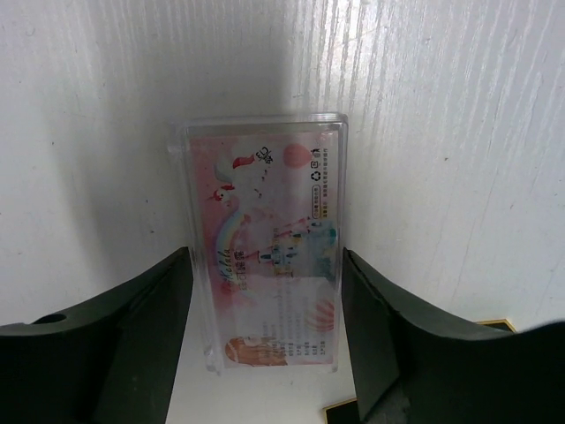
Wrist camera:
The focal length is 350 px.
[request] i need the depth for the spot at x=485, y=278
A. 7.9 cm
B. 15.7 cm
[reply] B.
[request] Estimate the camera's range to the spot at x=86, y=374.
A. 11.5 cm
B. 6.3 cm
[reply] B.
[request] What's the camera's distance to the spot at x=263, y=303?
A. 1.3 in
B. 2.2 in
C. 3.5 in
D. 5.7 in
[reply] D.
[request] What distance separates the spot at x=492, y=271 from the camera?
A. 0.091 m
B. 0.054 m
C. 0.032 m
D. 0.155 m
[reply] D.
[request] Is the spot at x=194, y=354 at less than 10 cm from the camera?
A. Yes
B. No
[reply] B.
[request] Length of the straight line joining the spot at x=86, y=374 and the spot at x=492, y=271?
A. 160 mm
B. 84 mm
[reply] A.
